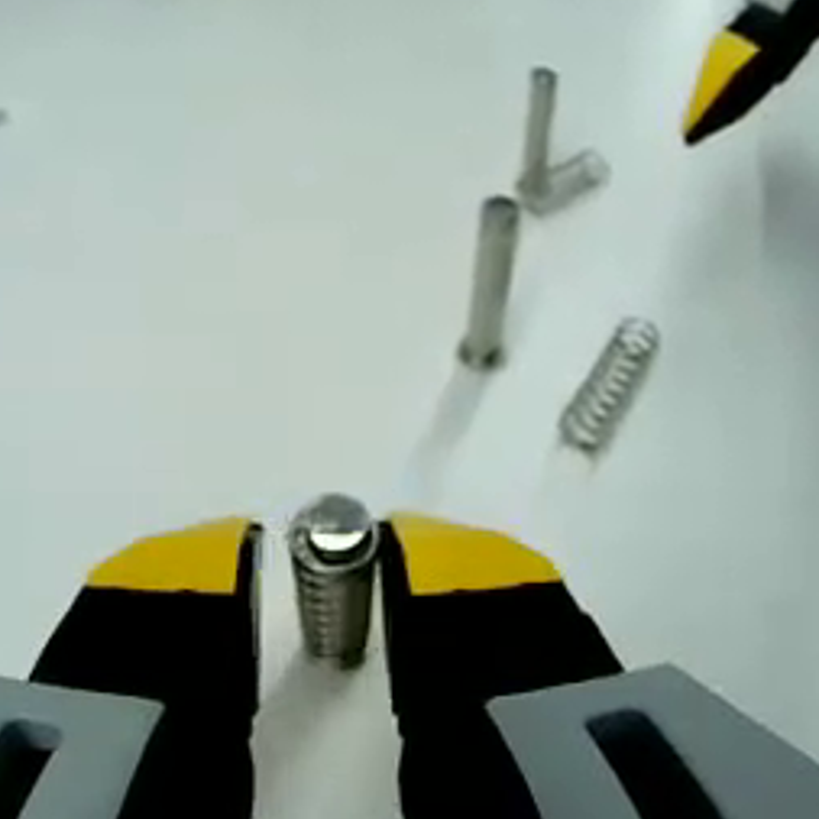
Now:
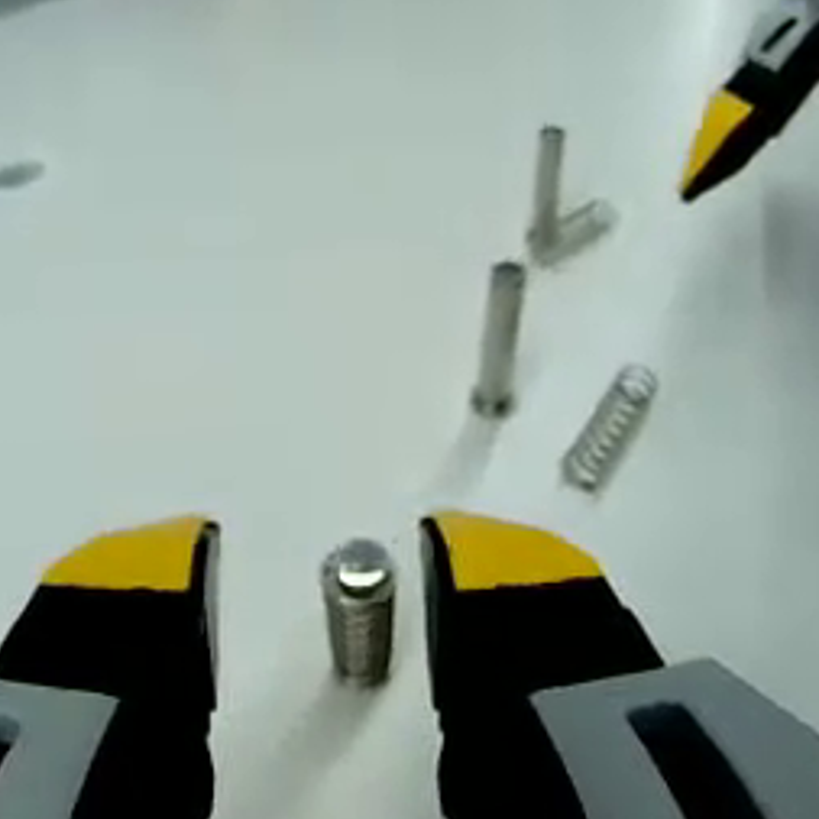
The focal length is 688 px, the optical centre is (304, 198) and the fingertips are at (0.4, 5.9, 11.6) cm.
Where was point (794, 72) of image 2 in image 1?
[799, 19]
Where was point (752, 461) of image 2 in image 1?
[759, 423]
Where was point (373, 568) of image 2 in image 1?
[351, 528]
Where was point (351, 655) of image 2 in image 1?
[324, 632]
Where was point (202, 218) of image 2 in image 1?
[174, 166]
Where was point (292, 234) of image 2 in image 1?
[269, 181]
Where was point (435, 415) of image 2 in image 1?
[419, 368]
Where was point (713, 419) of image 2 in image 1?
[715, 378]
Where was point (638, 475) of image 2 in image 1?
[639, 436]
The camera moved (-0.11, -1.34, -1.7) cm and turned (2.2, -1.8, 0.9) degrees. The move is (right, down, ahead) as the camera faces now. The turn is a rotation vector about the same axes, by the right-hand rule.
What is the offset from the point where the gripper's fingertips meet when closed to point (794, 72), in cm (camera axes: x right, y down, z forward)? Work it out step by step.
In image 1: (799, 19)
Lens distortion: too large to triangulate
Depth by eye ≈ 22.7 cm
Right of the camera ≈ 20.1 cm
Down from the camera ≈ -5.2 cm
From the fingertips = (right, down, depth) − fingertips = (20.1, -5.2, 22.7) − (0.4, 5.9, 11.6) = (19.7, -11.1, 11.1) cm
Is that point where the fingertips would close? no
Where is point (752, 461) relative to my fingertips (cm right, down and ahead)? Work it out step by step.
In image 1: (759, 423)
Lens distortion: too large to triangulate
Depth by eye ≈ 18.8 cm
Right of the camera ≈ 15.4 cm
Down from the camera ≈ 9.1 cm
From the fingertips = (right, down, depth) − fingertips = (15.4, 9.1, 18.8) − (0.4, 5.9, 11.6) = (15.0, 3.2, 7.2) cm
Is that point where the fingertips would close? no
